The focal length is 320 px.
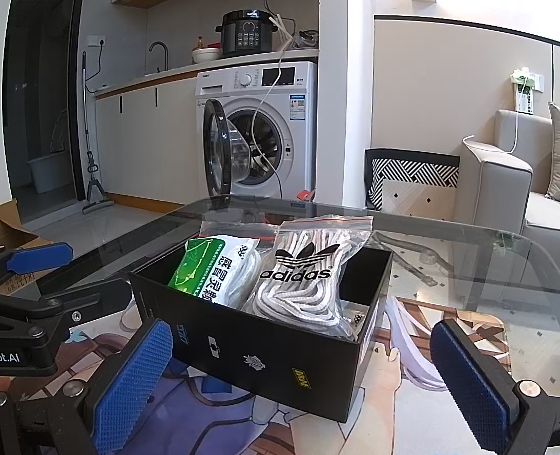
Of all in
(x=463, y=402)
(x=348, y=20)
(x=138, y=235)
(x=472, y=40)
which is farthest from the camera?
(x=472, y=40)

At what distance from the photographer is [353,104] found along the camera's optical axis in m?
1.268

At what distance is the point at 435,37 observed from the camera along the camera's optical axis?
1311 mm

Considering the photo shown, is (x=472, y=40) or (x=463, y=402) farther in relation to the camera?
(x=472, y=40)

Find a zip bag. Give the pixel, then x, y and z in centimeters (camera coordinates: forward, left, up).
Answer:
(210, 269), at (23.1, 5.2, -3.1)

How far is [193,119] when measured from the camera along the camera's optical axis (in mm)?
1616

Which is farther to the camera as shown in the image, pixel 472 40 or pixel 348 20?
pixel 472 40

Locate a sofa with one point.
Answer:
(543, 182)

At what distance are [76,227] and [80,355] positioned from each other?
193.9cm

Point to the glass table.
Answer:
(543, 269)

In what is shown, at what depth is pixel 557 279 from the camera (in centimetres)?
30.5

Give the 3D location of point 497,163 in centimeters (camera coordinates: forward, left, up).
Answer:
(78.7, -66.5, 20.4)

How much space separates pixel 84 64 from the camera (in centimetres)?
178.9

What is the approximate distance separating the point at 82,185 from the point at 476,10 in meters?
2.876

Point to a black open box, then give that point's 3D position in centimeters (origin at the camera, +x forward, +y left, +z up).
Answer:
[266,356], at (17.8, 0.9, -7.8)

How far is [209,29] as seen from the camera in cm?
189.3

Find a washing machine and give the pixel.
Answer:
(261, 126)

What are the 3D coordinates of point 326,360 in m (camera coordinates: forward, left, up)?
(0.158, -0.025, -0.072)

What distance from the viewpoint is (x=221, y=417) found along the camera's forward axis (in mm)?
180

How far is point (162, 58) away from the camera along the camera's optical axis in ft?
7.034

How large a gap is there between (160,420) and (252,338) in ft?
0.307

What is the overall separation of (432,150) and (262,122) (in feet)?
3.046
